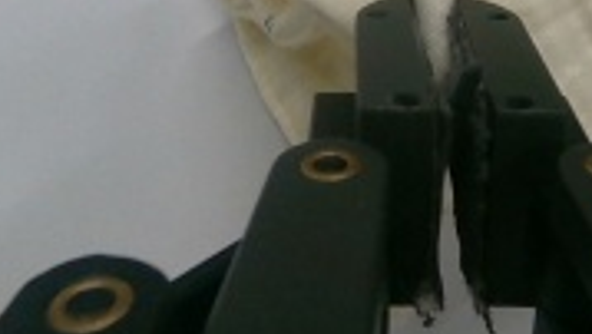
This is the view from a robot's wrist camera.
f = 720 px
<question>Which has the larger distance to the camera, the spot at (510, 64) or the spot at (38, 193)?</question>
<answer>spot at (38, 193)</answer>
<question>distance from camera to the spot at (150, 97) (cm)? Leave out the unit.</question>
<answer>16.9</answer>
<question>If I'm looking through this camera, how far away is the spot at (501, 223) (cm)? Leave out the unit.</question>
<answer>8.2</answer>
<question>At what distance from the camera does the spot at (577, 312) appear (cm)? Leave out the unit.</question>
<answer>7.4</answer>
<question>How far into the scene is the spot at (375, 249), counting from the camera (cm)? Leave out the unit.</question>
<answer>6.5</answer>
